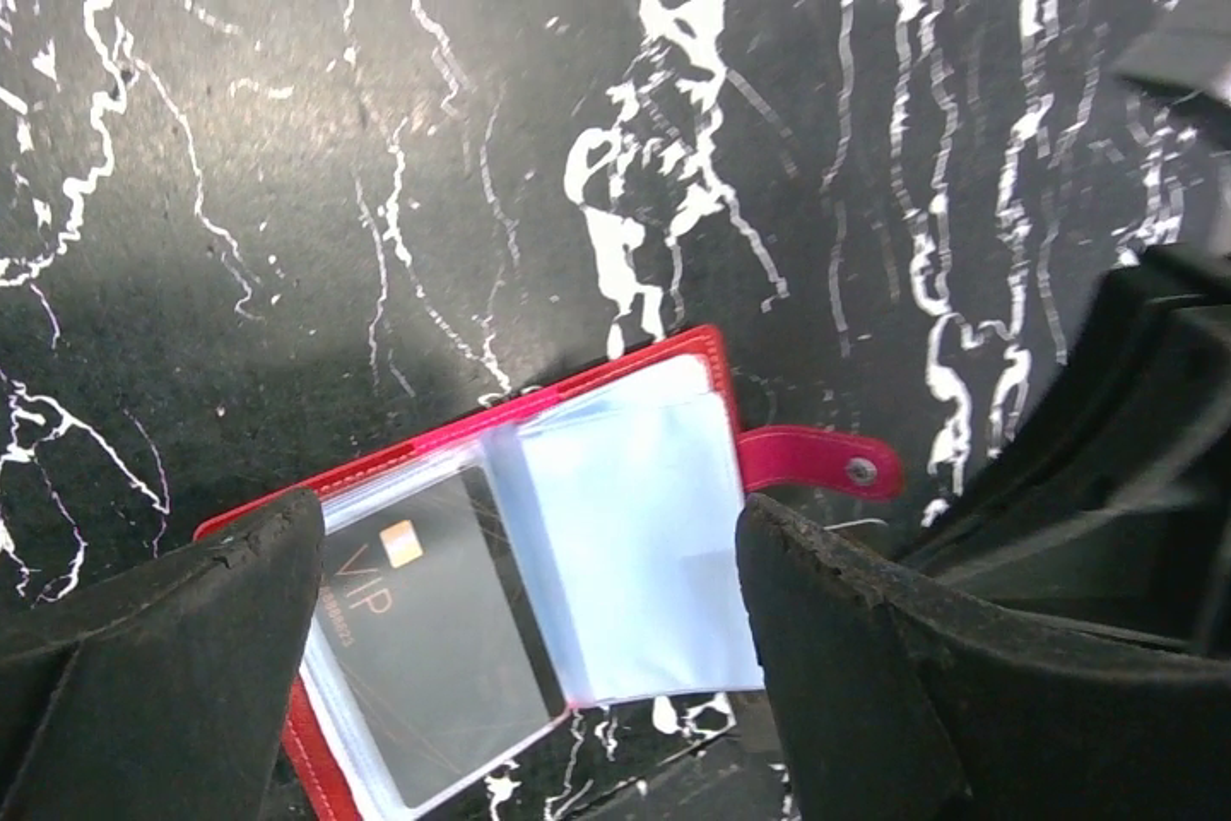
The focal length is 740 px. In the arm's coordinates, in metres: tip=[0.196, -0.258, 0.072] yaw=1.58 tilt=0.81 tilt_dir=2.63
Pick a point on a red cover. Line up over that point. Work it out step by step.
Red cover: pixel (790, 454)
Where the gripper would land: (440, 451)
Gap right in the picture ≈ 0.118 m
Gap up in the picture ≈ -0.012 m
Picture right, in the arm's axes = (cos(yaw), sin(yaw)) = (cos(1.58), sin(1.58)) = (-0.009, 1.000)
Picture up, in the arm's axes = (-sin(yaw), cos(yaw)) = (-1.000, -0.009)
Move = gap right × picture right + gap up × picture up = 0.118 × (-0.009, 1.000) + (-0.012) × (-1.000, -0.009) = (0.011, 0.118) m
New position = tip + move = (0.196, -0.258) + (0.011, 0.118) = (0.207, -0.140) m
Length of the move = √(0.011² + 0.118²) = 0.119 m
Lined up before the move (within 0.02 m)? 0.119 ≥ 0.02, so no
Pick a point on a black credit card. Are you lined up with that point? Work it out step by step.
Black credit card: pixel (423, 611)
Where the gripper would land: (440, 451)
Gap right in the picture ≈ -0.006 m
Gap up in the picture ≈ -0.042 m
Picture right, in the arm's axes = (cos(yaw), sin(yaw)) = (cos(1.58), sin(1.58)) = (-0.009, 1.000)
Picture up, in the arm's axes = (-sin(yaw), cos(yaw)) = (-1.000, -0.009)
Move = gap right × picture right + gap up × picture up = -0.006 × (-0.009, 1.000) + (-0.042) × (-1.000, -0.009) = (0.042, -0.006) m
New position = tip + move = (0.196, -0.258) + (0.042, -0.006) = (0.238, -0.264) m
Length of the move = √(0.042² + (-0.006)²) = 0.042 m
Lined up (within 0.02 m)? 0.042 ≥ 0.02, so no
